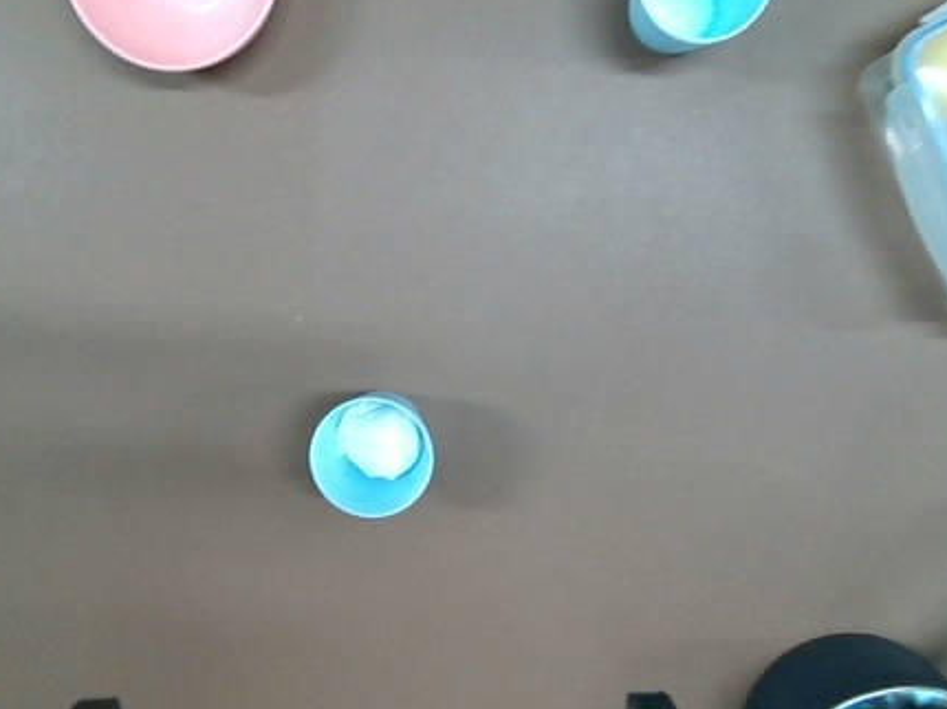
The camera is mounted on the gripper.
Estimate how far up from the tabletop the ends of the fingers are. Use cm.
44.4 centimetres.
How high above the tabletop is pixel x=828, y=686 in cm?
4.8 centimetres.
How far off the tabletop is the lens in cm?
59.3 centimetres.
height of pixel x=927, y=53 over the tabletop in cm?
4.9 centimetres.
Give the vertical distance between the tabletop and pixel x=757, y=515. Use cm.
0.0 centimetres.
